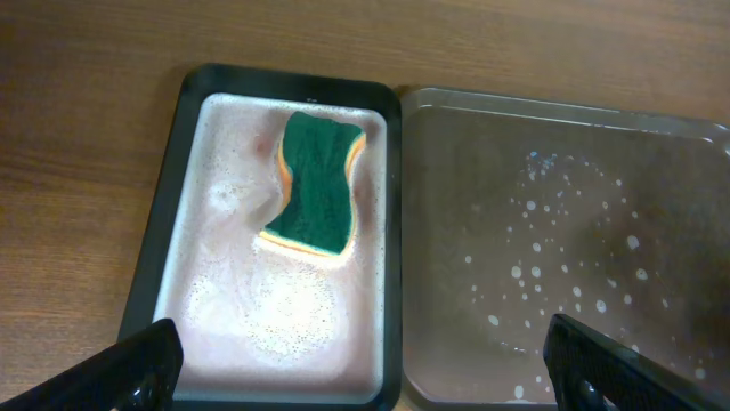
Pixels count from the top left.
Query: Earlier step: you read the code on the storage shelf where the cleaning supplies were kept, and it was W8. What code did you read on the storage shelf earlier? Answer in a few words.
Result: Shelf code W8
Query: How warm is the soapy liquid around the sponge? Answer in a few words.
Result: Can't tell from the photo
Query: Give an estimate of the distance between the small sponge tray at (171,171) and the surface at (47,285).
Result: around 12.1 cm
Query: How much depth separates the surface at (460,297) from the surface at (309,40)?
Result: around 7.9 cm
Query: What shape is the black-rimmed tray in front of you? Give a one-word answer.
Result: Rectangular
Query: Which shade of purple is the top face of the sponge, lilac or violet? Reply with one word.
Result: Green
